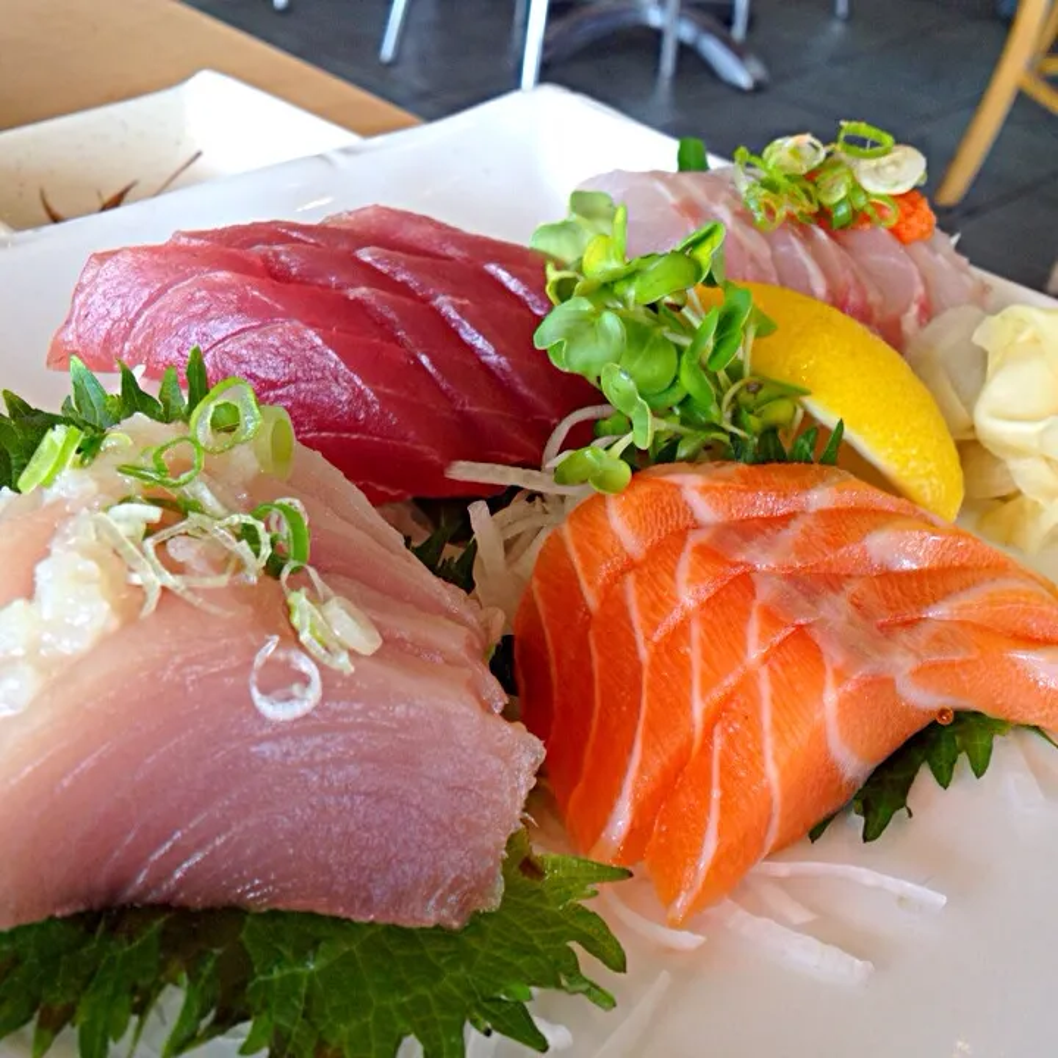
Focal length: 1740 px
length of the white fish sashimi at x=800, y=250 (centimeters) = 8.0
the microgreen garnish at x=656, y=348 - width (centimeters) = 4.2
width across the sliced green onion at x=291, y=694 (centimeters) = 0.9
